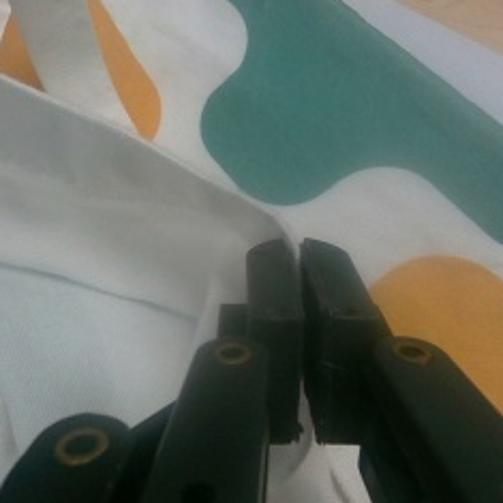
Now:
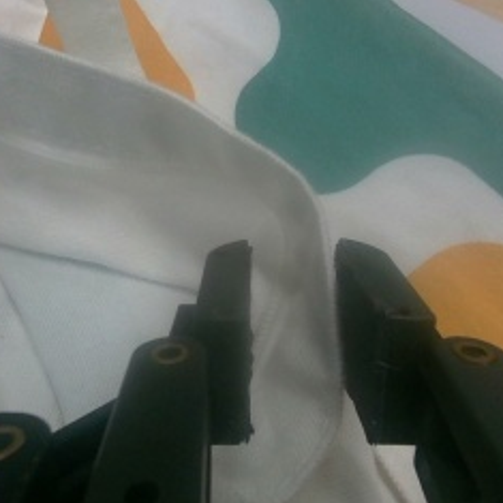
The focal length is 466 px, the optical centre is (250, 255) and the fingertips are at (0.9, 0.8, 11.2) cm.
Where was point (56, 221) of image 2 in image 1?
[19, 234]
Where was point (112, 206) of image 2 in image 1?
[77, 226]
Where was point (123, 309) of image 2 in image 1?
[83, 320]
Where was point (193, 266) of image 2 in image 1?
[156, 283]
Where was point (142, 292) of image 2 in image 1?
[103, 304]
